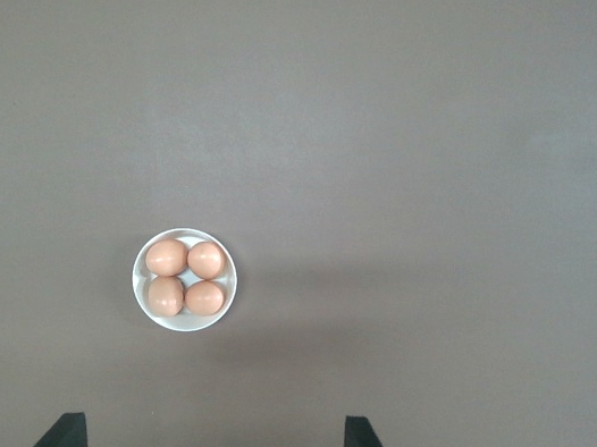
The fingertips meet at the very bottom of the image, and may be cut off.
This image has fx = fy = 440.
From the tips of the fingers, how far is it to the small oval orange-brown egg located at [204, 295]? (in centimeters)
34.4

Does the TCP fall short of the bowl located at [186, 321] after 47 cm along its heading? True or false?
False.

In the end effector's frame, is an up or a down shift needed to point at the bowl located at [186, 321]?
down

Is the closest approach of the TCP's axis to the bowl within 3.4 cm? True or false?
False.

